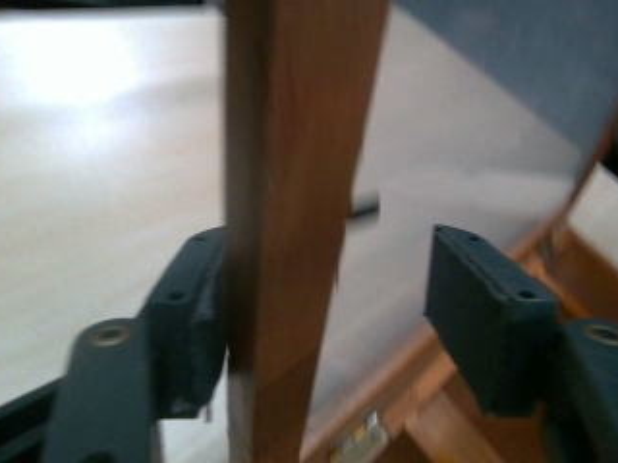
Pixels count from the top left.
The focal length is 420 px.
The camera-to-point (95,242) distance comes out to 8 in.
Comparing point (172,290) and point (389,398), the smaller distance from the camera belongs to point (172,290).
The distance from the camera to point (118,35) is 12 in.
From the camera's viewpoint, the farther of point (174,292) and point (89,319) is point (89,319).
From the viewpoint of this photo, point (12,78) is 10 in away.
